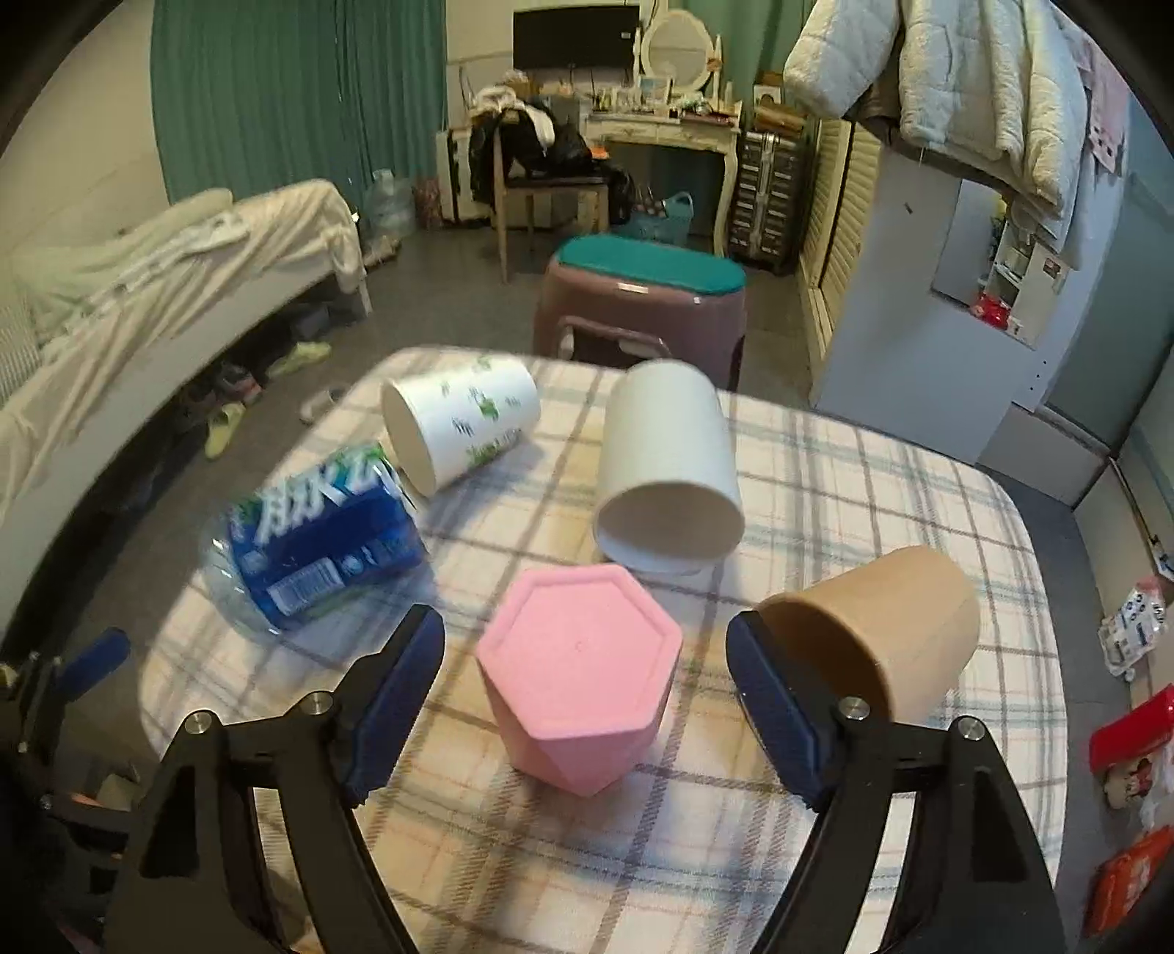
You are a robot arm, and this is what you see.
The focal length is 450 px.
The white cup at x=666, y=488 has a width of 63 mm.
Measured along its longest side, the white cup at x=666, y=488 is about 116 mm.
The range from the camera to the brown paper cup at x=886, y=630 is 117 mm.
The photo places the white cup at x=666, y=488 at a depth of 187 mm.
